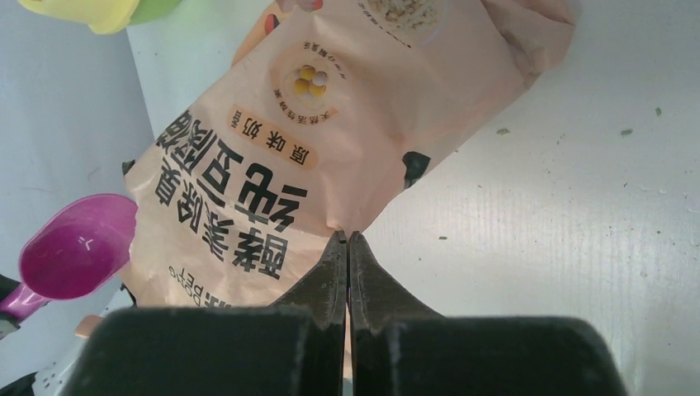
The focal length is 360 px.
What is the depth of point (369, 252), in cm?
11.9
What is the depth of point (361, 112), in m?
0.138
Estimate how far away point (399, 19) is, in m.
0.143
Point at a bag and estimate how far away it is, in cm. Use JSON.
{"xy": [366, 82], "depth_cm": 14.0}
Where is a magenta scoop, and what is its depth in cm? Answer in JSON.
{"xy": [73, 255], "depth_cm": 28.9}
